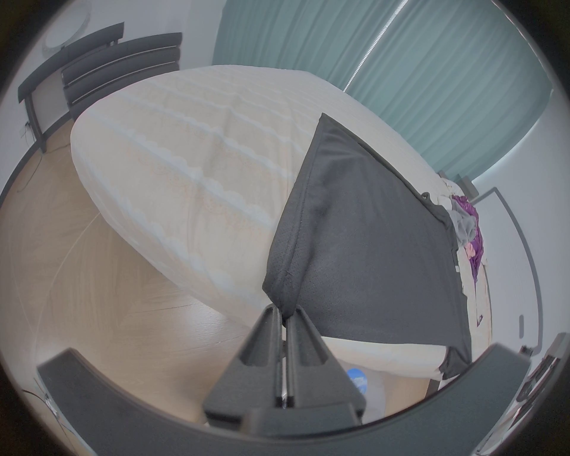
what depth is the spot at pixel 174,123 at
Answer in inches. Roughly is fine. Roughly 7 inches.
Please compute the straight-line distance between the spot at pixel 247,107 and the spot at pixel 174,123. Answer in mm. Roughly 149 millimeters.
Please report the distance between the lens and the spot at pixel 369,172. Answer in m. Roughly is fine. Roughly 0.27 meters.
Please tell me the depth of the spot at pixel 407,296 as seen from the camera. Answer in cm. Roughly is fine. Roughly 18 centimeters.
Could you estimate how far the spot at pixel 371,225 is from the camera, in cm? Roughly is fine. Roughly 21 centimeters.
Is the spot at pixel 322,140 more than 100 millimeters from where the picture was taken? Yes.
